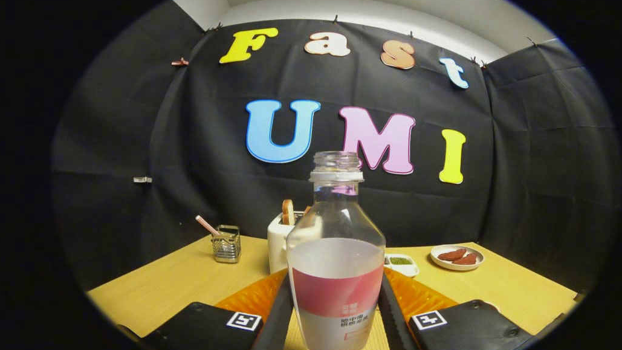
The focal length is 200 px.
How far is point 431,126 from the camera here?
2.572 ft

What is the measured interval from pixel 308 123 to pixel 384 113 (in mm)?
332

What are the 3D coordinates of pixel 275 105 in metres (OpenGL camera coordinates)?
(-0.153, 0.331, -0.774)

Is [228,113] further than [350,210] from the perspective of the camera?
Yes

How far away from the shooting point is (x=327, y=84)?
0.788m

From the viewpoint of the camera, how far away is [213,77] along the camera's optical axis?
0.781m

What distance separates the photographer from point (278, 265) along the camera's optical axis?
0.407 meters

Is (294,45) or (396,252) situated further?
(294,45)

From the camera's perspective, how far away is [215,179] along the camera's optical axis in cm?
74.5

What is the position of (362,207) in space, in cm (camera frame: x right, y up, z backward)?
(20.0, -14.7, -75.0)

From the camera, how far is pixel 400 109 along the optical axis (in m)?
0.785

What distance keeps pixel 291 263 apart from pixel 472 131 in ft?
3.839

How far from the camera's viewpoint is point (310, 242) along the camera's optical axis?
10.2cm

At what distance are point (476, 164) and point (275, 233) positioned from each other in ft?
3.401

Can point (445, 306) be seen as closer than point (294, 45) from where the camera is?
Yes

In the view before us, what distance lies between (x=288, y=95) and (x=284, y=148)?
271 mm

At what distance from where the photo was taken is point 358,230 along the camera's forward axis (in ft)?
0.335

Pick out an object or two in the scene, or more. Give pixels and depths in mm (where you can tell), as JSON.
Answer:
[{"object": "small green-filled dish", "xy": [402, 263], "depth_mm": 484}, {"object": "wooden table", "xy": [159, 289]}, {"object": "small metal basket", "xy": [226, 243], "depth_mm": 490}, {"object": "white toaster", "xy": [278, 240], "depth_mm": 405}]
